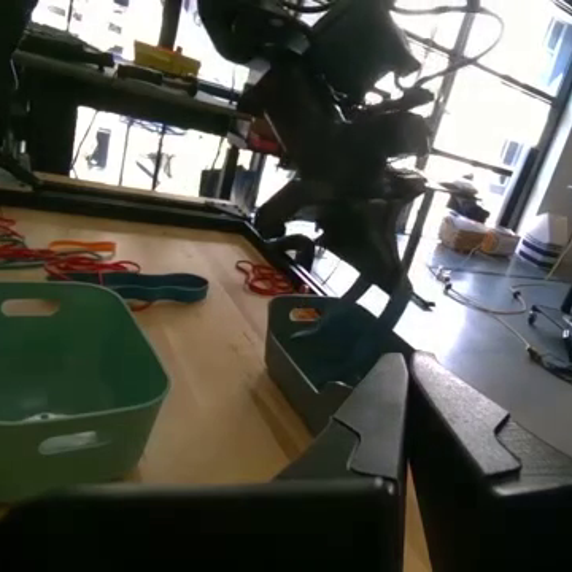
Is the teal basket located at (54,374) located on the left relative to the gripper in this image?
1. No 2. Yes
2. Yes
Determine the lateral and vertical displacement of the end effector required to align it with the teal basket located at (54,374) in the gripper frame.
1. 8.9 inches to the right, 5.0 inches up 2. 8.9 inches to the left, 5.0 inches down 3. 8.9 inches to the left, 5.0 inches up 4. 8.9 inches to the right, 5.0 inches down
2. 8.9 inches to the left, 5.0 inches down
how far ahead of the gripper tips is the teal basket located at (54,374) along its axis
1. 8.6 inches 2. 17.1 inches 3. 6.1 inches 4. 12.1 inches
1. 8.6 inches
